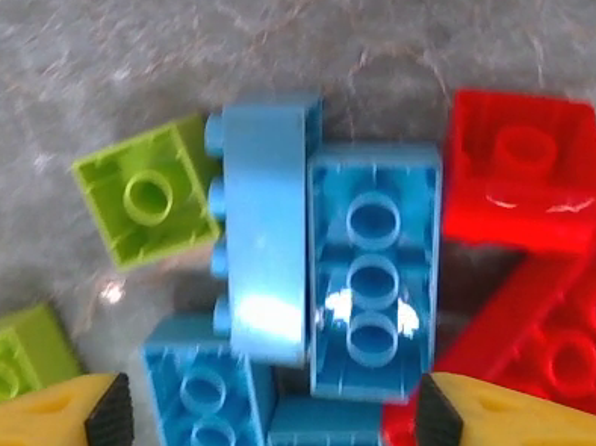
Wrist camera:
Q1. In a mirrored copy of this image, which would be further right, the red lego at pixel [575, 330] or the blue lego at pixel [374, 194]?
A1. The blue lego

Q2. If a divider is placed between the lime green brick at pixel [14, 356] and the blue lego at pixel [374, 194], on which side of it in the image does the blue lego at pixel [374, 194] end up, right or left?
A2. Right

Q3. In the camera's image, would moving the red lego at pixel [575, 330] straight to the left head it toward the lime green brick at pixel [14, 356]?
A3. Yes

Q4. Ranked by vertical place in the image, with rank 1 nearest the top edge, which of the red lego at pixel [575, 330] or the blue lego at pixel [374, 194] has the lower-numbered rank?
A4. The blue lego

